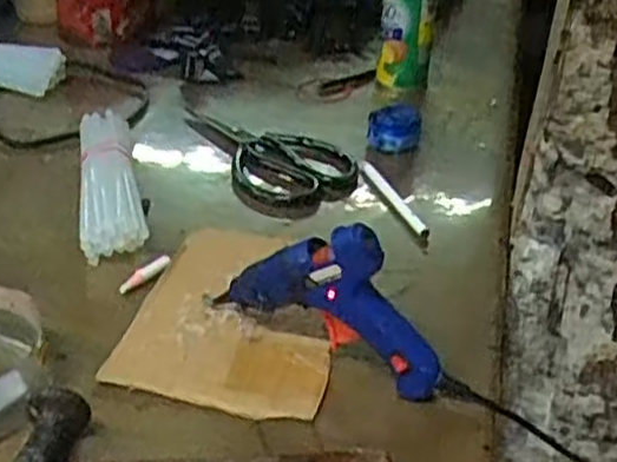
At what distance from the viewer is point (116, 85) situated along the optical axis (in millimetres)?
852

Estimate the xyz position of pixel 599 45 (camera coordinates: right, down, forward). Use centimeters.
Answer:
(15.7, -10.0, 45.6)

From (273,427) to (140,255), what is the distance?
0.622ft

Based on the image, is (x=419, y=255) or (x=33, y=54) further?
(x=33, y=54)

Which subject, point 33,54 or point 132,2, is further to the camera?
point 132,2

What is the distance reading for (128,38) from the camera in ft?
2.91

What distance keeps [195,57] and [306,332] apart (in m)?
0.43

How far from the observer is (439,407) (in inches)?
18.87

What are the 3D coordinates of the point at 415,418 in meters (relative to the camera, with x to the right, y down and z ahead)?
(0.061, 0.106, 0.477)

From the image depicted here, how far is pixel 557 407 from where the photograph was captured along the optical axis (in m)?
0.59

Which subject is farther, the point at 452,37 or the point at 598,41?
the point at 452,37

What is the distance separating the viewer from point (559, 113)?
0.48m

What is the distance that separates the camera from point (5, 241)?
1.981 feet

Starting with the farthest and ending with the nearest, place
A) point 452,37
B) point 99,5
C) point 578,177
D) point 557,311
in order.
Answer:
point 452,37, point 99,5, point 557,311, point 578,177

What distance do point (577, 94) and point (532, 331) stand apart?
0.21 meters

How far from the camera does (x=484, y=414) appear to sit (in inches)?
18.45

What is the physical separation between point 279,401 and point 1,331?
17.7 centimetres

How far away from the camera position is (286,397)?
1.583 ft

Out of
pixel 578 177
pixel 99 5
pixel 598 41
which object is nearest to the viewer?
pixel 598 41

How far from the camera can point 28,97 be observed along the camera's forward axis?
79.9 cm

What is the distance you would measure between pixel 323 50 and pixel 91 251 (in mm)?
496

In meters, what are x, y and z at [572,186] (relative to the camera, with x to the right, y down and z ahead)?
(0.161, -0.027, 0.516)

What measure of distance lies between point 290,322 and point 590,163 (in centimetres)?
20.5
